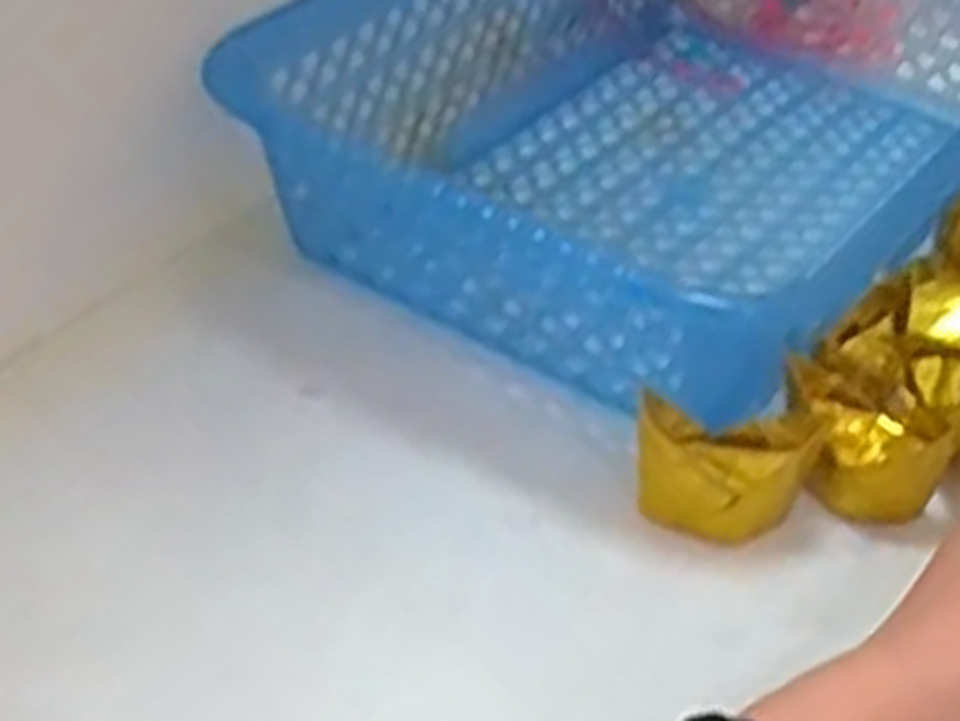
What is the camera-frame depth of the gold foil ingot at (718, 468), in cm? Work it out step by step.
Edge pixels: (637, 446), (821, 446)
True size across the view ≈ 5.7 cm
Apparent size = 821 − 637 = 184 px
Focal length ≈ 1610 px
Distance from the camera = focal length × true size / apparent size = 1610 × 5.7 / 184 = 49.9 cm
